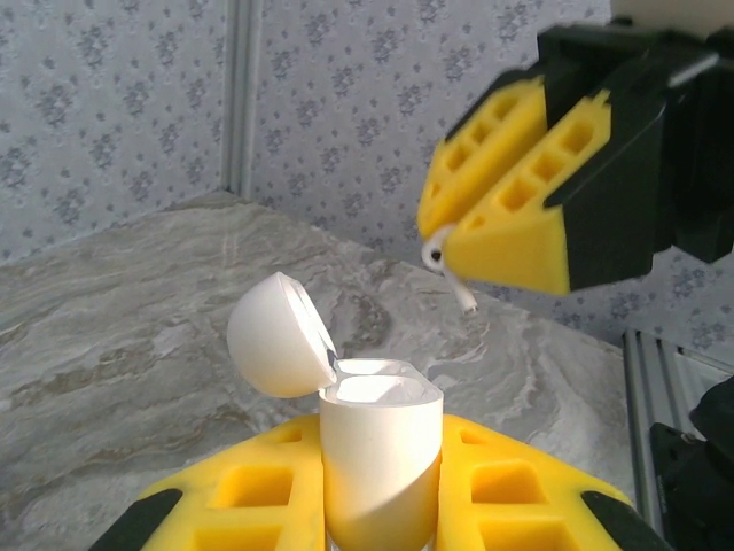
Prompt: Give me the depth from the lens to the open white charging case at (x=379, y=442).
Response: 2.7in from the camera.

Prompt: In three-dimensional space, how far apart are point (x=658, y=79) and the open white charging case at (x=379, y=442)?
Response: 4.7in

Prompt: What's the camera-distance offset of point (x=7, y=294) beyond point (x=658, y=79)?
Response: 14.0in farther.

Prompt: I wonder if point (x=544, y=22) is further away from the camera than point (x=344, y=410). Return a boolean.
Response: True

